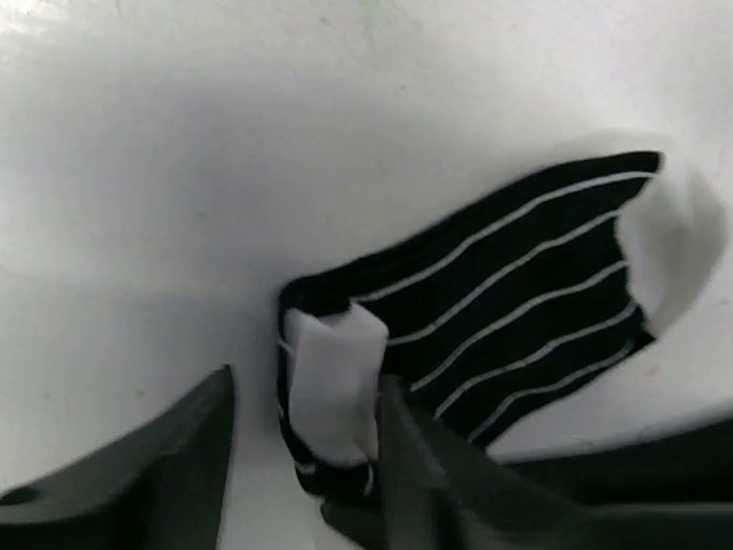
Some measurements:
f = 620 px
[INFO] distance from the surface at (636, 198) to the surface at (686, 141) (centimeters): 3
[INFO] the surface at (538, 430) distance from viewpoint (centimeters): 22
[INFO] the surface at (285, 419) camera range (centimeters): 16
[INFO] 3D distance between the surface at (538, 430) and the surface at (285, 419) (centimeters): 11
